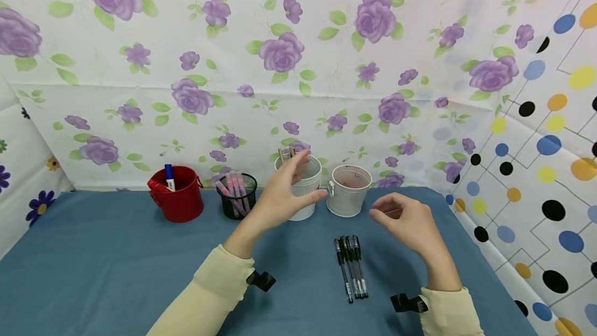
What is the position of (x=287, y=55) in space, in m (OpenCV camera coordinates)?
(-0.022, -0.251, 0.535)

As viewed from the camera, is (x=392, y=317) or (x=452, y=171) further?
(x=452, y=171)

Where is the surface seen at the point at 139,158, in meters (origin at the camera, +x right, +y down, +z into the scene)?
(-0.378, -0.025, 0.632)

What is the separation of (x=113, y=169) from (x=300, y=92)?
0.491 metres

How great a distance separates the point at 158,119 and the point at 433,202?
73.2cm

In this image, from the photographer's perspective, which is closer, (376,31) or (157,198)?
(376,31)

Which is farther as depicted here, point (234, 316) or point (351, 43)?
point (351, 43)

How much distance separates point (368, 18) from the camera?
1.648ft

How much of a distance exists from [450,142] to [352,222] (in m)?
0.346

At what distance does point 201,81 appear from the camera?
542 mm

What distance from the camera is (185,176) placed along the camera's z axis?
2.115 feet

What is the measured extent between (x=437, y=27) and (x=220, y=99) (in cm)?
46.7

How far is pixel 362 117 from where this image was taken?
2.068ft

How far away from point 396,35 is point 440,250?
1.471 feet

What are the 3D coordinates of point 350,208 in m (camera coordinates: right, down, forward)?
(0.126, 0.108, 0.642)

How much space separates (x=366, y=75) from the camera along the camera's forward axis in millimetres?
570

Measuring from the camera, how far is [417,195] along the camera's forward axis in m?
0.768

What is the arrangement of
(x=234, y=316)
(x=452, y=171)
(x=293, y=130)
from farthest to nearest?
(x=452, y=171) → (x=293, y=130) → (x=234, y=316)

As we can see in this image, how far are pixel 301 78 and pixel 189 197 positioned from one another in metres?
0.378

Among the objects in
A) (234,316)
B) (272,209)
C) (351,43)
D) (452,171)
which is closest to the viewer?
(272,209)

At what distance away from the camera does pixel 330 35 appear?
51.6 cm

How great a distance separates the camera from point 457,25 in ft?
1.730

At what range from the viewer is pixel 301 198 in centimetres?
42.8
